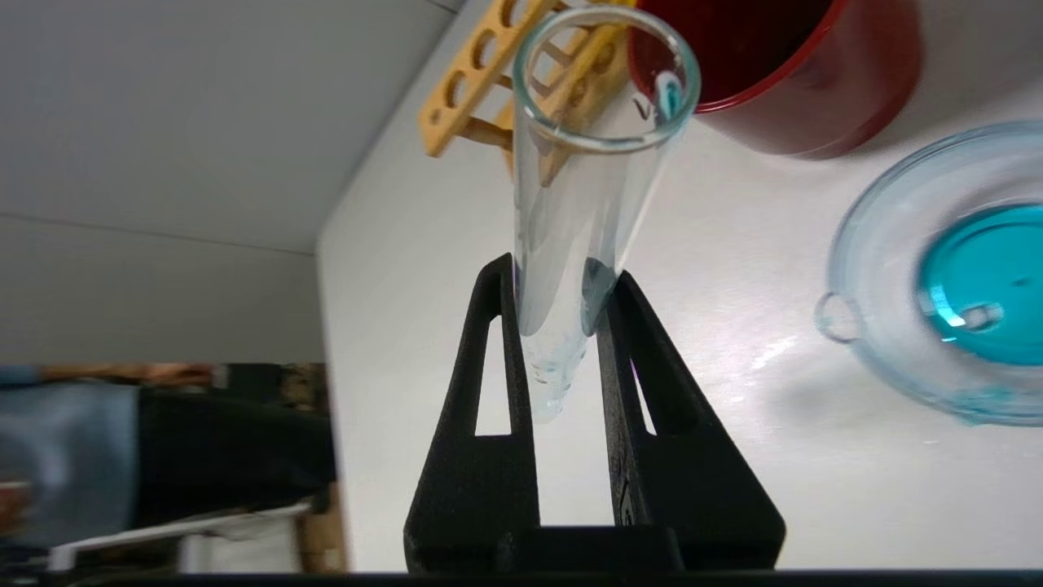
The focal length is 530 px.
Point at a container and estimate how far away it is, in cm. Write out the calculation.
Pixel: (863, 244)
Edge pixels: (929, 144), (929, 405)
Span in the image = 405 - 144 = 261 px
Actual span ≈ 9.8 cm
Distance from the camera = focal length * actual span / span in the image = 530 * 9.8 / 261 = 19.9 cm
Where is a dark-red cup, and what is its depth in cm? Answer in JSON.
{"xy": [781, 73], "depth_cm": 16.0}
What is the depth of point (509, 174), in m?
0.406
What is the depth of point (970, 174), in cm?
19.1
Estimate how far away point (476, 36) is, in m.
0.298
